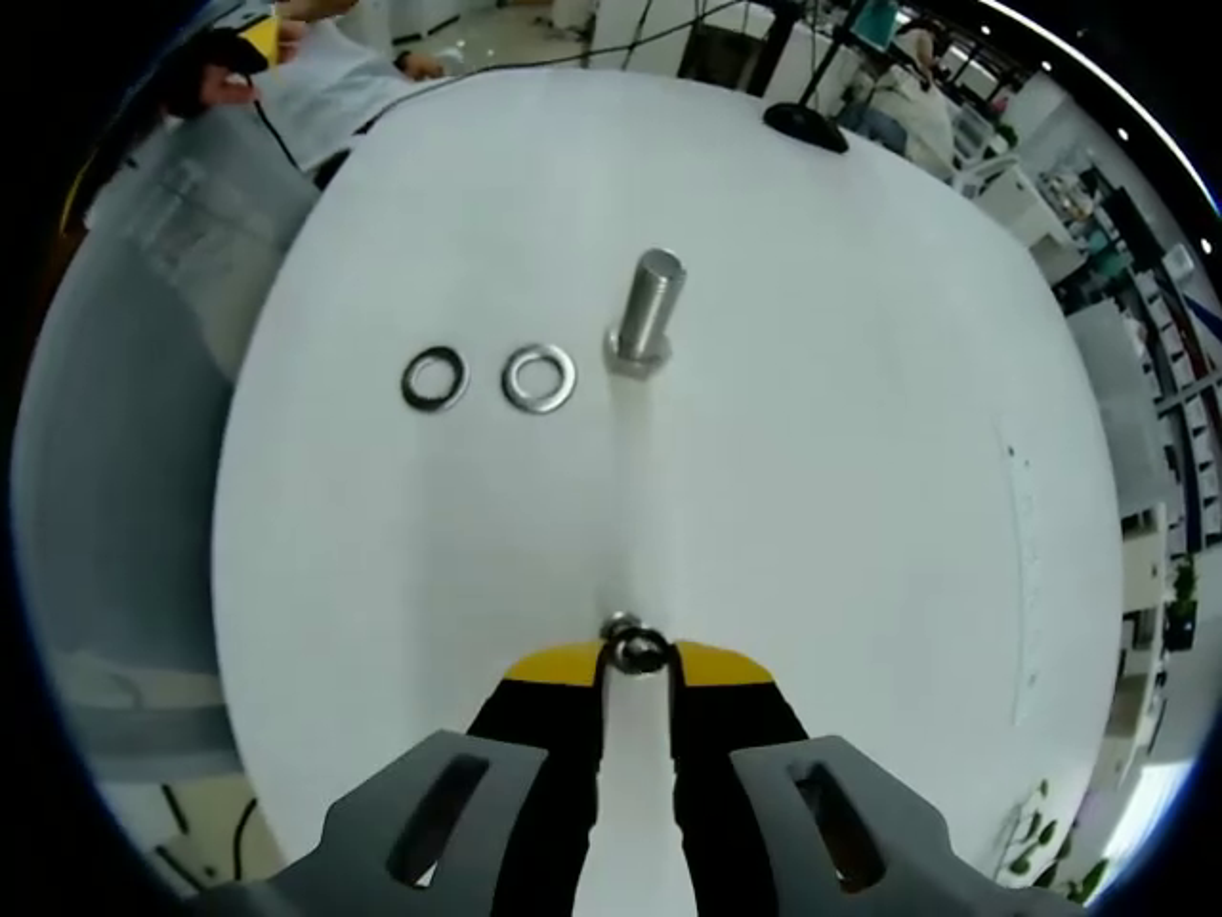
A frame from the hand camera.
1. How far should the jaws open to grab the small washer at (541,352) in cm? Roughly is fine.
About 3cm
